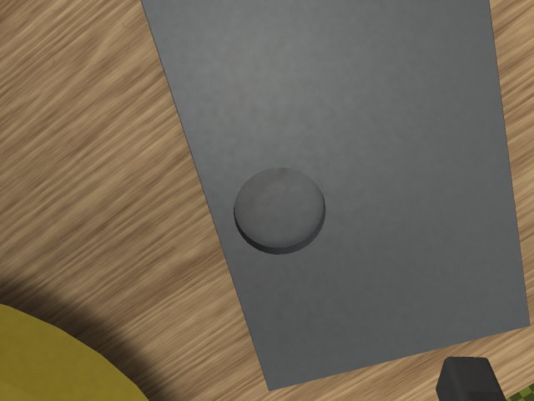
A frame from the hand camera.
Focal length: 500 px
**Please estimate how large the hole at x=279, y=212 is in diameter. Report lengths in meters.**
0.037 meters

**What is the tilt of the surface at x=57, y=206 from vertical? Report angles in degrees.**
90 deg

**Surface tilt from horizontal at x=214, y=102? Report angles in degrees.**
0 deg

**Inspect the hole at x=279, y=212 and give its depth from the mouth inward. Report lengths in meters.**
0.007 meters

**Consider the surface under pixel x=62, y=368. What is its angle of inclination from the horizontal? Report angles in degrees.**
19 deg

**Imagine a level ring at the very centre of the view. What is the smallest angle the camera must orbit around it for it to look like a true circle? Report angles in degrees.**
18 deg

